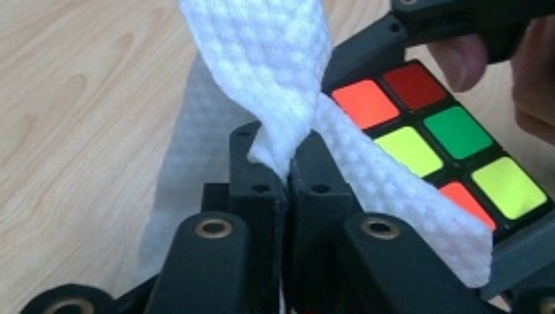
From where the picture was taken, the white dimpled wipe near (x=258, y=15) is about 87 mm away.
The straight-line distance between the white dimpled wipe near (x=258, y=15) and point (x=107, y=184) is 161 mm.
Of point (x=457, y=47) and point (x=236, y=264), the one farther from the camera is point (x=457, y=47).
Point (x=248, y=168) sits 85 mm from the camera.
